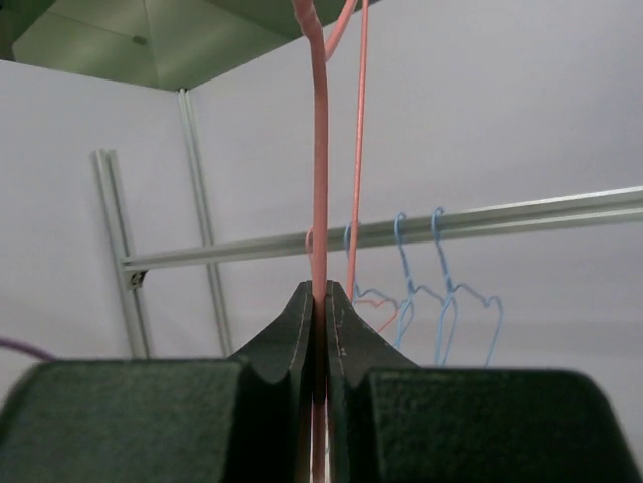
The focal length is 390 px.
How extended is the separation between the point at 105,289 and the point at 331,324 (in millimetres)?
924

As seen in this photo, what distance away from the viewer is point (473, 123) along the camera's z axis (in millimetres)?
717

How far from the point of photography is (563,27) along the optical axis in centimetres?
62.3

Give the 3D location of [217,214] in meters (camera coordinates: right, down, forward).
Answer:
(-0.300, -0.091, 1.119)

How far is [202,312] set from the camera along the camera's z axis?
111.2cm

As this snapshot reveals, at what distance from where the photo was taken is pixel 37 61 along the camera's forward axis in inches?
123.46

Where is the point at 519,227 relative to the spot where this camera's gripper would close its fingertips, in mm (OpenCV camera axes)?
(203, -37, 248)

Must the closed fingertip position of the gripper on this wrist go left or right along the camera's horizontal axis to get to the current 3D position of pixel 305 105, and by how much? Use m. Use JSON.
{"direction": "left", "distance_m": 0.037}

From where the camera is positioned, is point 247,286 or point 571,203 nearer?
point 571,203

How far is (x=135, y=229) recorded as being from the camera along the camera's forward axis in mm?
953

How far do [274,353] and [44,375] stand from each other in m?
0.053

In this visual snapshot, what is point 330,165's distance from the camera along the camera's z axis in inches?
35.15

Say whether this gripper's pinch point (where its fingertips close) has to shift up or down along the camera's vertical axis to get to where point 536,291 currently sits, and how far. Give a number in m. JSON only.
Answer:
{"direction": "down", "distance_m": 0.062}

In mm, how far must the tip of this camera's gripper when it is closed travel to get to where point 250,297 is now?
968

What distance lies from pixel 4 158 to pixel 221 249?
0.484m

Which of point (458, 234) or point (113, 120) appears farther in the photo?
point (113, 120)

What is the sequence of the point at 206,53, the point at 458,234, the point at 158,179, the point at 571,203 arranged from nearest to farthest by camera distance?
the point at 571,203 < the point at 458,234 < the point at 158,179 < the point at 206,53

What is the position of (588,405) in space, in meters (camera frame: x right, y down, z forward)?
(0.021, 0.013, 0.031)

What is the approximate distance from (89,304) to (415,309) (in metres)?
0.703

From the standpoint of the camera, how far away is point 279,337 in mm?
92

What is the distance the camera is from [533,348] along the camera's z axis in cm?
70.7

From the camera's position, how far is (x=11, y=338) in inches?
28.66

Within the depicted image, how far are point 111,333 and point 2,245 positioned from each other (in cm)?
27.8

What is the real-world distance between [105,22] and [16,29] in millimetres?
760

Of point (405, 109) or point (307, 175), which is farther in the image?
point (307, 175)

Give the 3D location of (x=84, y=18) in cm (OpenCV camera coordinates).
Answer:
(-172.5, -165.3, 281.6)

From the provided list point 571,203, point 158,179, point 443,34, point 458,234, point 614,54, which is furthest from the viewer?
point 158,179
